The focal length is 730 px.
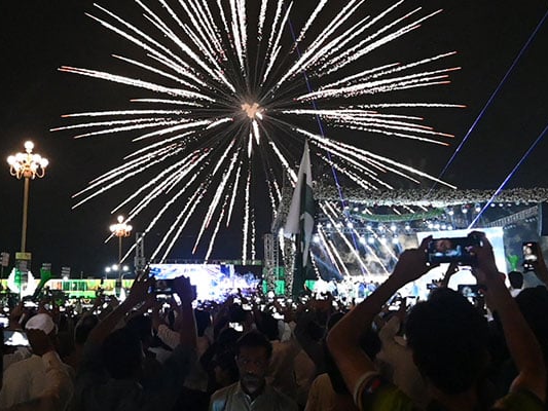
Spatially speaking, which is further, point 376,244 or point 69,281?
point 69,281

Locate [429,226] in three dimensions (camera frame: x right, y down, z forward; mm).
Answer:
(8493, 1154, 40239)

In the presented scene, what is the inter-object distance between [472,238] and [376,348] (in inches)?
60.0

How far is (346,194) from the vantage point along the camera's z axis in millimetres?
33211

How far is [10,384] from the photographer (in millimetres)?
4650

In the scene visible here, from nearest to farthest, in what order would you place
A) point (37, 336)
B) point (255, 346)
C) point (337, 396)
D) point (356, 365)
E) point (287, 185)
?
1. point (356, 365)
2. point (337, 396)
3. point (255, 346)
4. point (37, 336)
5. point (287, 185)

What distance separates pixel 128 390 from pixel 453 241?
2.19m

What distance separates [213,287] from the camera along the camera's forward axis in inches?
1954

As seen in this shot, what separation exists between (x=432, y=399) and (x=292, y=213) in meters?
18.6

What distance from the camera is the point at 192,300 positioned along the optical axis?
15.3 feet

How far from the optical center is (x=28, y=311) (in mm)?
11305

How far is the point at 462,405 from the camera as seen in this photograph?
7.08ft

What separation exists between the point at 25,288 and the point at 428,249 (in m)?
28.0

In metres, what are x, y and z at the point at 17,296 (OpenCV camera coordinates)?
(-9.83, 3.50, 27.87)

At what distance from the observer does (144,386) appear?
4.14 metres

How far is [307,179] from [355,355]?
19.0 meters

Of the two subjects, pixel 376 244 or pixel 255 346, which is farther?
pixel 376 244

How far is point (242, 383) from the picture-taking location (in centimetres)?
406

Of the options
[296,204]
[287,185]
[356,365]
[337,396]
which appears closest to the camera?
[356,365]

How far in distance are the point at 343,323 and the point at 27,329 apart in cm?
390

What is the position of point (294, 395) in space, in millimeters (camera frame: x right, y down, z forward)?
(158, 1460, 5634)

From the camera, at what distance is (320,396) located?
3.56 metres

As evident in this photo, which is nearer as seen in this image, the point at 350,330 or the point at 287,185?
the point at 350,330
